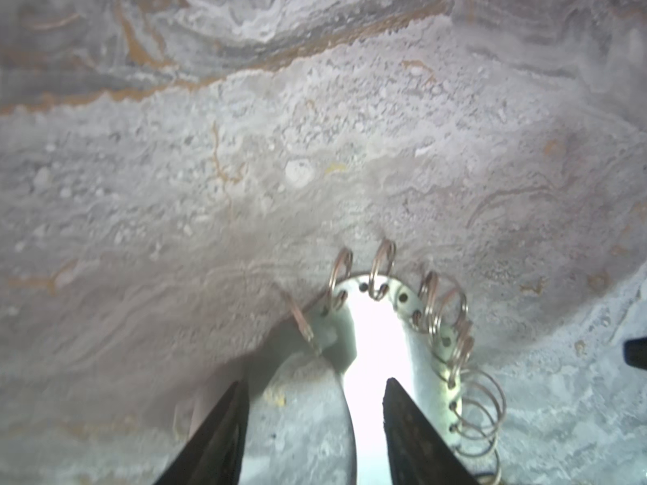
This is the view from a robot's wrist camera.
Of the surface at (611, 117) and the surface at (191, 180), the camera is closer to the surface at (191, 180).
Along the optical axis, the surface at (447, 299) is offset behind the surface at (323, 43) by 2.6cm.
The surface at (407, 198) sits 11.5cm from the camera.
